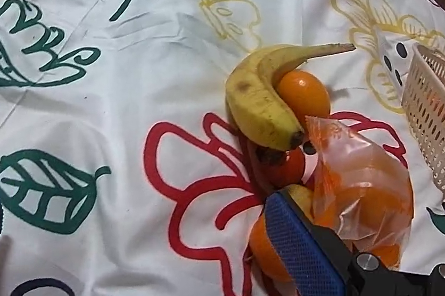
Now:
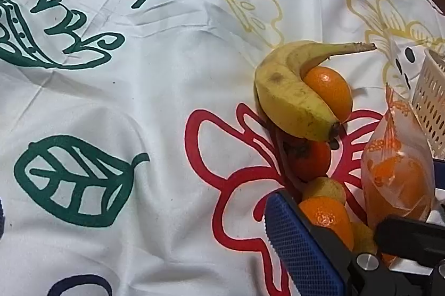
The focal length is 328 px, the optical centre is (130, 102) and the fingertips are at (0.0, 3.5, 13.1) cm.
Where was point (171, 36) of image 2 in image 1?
[142, 49]
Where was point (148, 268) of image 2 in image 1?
[106, 273]
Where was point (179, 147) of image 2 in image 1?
[139, 160]
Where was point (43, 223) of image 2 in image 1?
[11, 228]
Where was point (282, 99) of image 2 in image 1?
[246, 108]
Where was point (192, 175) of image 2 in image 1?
[149, 187]
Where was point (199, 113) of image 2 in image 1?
[161, 125]
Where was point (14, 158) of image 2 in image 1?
out of view
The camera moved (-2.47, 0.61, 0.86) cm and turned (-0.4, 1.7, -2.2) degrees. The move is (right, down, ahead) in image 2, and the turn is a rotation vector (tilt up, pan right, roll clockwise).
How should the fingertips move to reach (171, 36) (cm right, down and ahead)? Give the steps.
In image 1: (142, 49)
Lens distortion: small
Corrected for the turn = (142, 49) rotated by (0.4, -1.7, 2.2) degrees = (134, 47)
Parallax in x = 134 - 171 = -37 px
Pixels from centre = 134 - 130 = 4 px
Depth = (focal length × move right - pixels from centre × move ahead) / parallax = (328 × (-2.47) - 4 × 0.86) / (-37) = (-810.16 - 3.44) / (-37) = -813.6 / (-37) = 22.0 cm
Right of the camera = (x - centre x) × depth / focal length = (171 - 130) × 22.0 / 328 = 2.8 cm
Down from the camera = (y - centre y) × depth / focal length = (36 - 102) × 22.0 / 328 = -4.4 cm
Offset = (right, down, depth) - fingertips = (2.8, -4.4, 22.0) - (0.0, 3.5, 13.1) = (2.8, -7.9, 8.9) cm
Between the fingers? no
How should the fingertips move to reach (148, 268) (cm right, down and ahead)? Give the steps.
In image 1: (106, 273)
Lens distortion: too large to triangulate
Depth by eye ≈ 12.2 cm
Right of the camera ≈ 0.7 cm
Down from the camera ≈ 6.8 cm
Offset = (right, down, depth) - fingertips = (0.7, 6.8, 12.2) - (0.0, 3.5, 13.1) = (0.7, 3.3, -0.9) cm
Between the fingers? no
